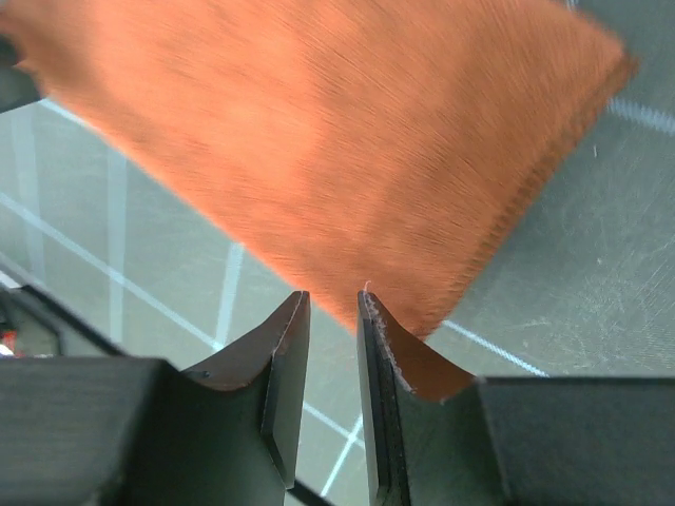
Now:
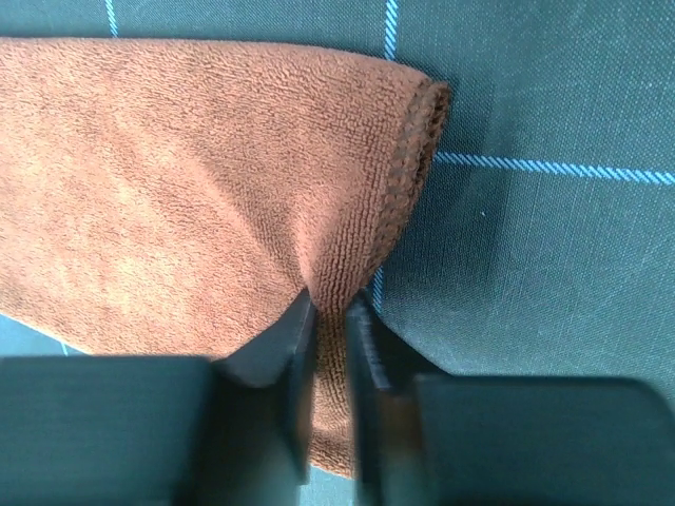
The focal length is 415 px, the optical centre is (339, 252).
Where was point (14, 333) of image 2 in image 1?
[67, 166]
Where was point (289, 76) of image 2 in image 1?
out of view
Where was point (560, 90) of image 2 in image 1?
out of view
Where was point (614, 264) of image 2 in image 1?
out of view
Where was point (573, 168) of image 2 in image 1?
out of view
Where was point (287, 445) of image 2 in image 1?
on the gripper
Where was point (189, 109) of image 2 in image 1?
out of view
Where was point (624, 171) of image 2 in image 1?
out of view
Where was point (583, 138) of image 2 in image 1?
out of view
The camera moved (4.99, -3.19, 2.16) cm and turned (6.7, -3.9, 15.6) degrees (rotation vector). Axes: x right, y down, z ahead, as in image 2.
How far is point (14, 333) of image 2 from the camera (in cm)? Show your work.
Same point in image 1: (67, 166)
Lens distortion: small
Corrected for the turn = (67, 166) rotated by (-6.7, 3.9, -15.6) degrees = (101, 286)
Shift in x = 101 − 14 = 87 px
Pixels from centre = 101 − 339 = -238 px
Depth = (focal length × move right − pixels from centre × move ahead) ÷ shift = (415 × 4.99 − (-238) × 2.16) ÷ 87 = (2070.85 − (-514.08)) ÷ 87 = 2584.93 ÷ 87 = 29.7 cm
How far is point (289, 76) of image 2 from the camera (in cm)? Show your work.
Same point in image 1: out of view, so can't triangulate
Depth ≈ 12.2 cm
